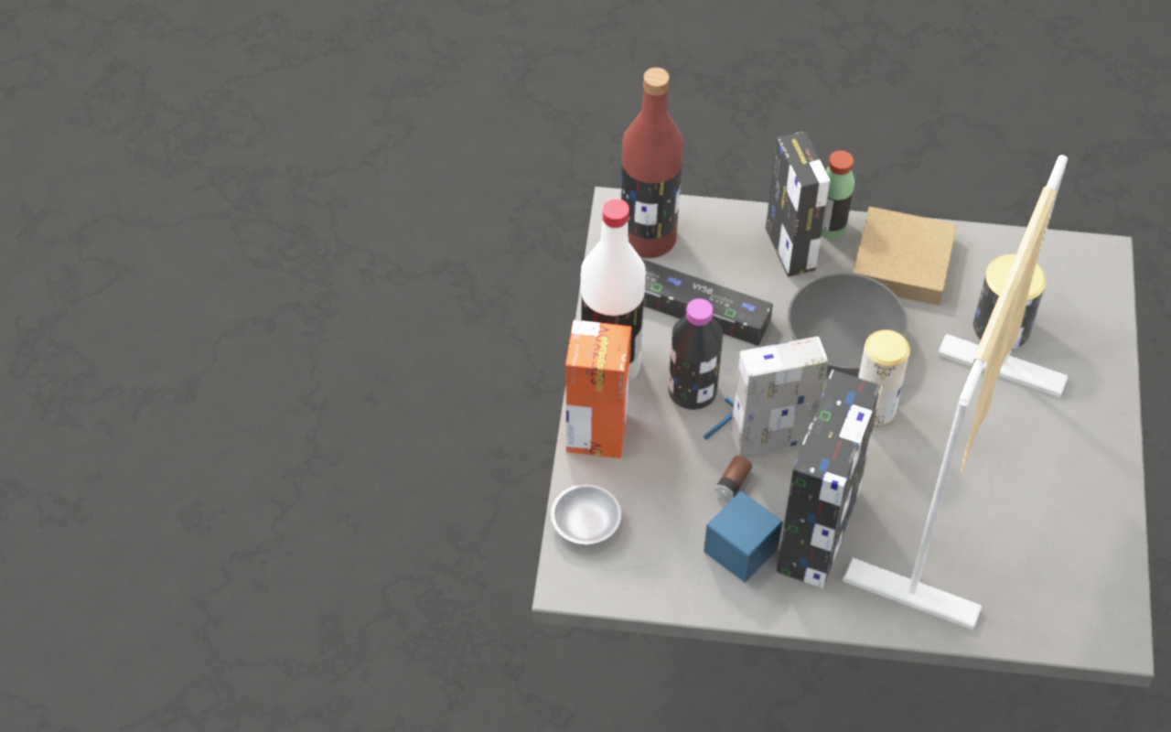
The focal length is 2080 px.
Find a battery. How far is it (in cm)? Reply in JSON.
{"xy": [734, 478], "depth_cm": 250.5}
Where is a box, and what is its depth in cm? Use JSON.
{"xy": [596, 389], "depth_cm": 243.8}
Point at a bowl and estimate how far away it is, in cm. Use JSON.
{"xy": [844, 316], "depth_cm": 267.7}
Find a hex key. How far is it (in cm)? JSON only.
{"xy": [722, 422], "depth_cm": 257.6}
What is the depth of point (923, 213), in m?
3.679
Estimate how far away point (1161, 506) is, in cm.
332.4
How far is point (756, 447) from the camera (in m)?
2.545
